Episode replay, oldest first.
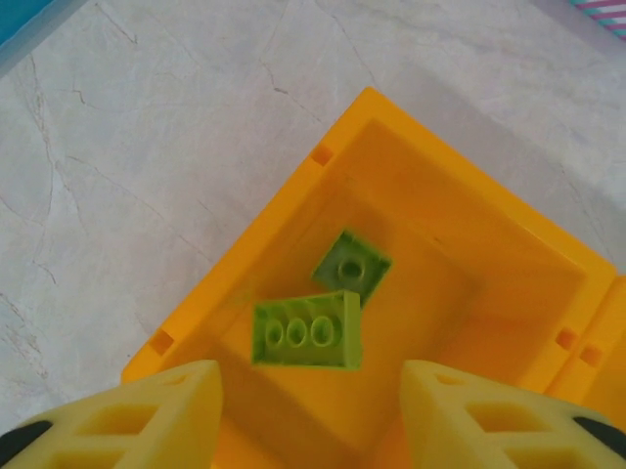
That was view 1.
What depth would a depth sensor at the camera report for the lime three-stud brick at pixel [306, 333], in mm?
Approx. 176mm

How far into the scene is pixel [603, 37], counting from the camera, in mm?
Approx. 251mm

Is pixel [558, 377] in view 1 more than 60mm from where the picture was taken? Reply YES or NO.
YES

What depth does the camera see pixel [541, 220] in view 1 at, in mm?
Approx. 144mm

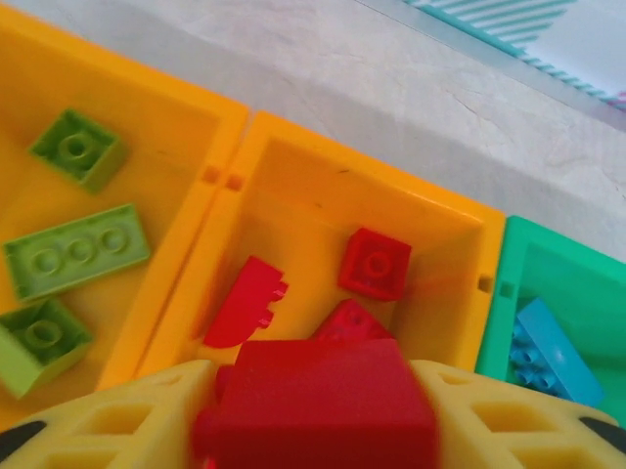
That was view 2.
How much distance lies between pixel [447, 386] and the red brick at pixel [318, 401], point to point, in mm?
Approx. 26mm

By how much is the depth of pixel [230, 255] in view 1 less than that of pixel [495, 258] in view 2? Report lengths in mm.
26mm

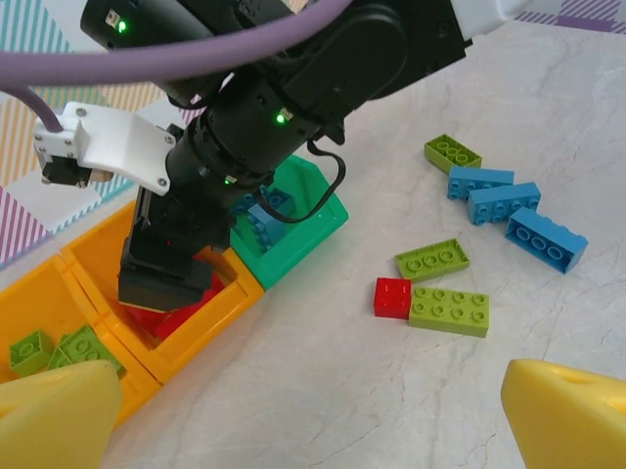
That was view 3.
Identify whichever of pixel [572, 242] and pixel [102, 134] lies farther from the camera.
Pixel [572, 242]

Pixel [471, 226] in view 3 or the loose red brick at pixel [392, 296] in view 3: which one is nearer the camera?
The loose red brick at pixel [392, 296] in view 3

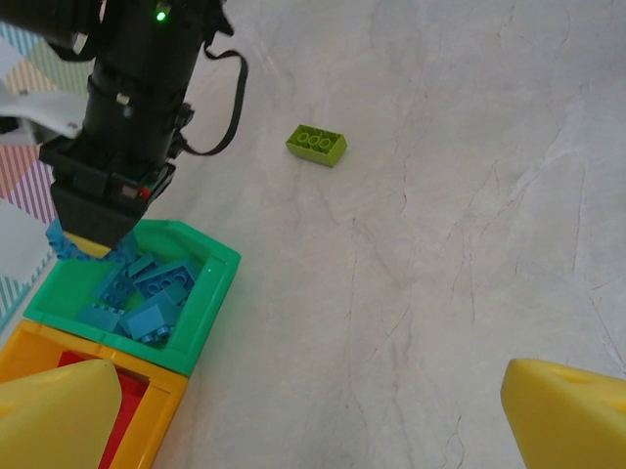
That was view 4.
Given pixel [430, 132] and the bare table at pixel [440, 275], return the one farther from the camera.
Pixel [430, 132]

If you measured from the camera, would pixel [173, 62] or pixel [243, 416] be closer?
Pixel [173, 62]

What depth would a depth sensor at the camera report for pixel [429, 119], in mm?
Approx. 413mm

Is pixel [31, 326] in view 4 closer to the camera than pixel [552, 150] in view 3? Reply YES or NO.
YES

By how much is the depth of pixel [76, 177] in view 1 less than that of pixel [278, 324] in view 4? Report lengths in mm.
132mm

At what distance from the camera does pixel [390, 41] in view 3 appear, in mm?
Approx. 158mm

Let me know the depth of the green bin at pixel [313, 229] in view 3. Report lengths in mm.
Approx. 393mm

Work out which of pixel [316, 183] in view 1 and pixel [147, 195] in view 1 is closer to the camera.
Pixel [316, 183] in view 1

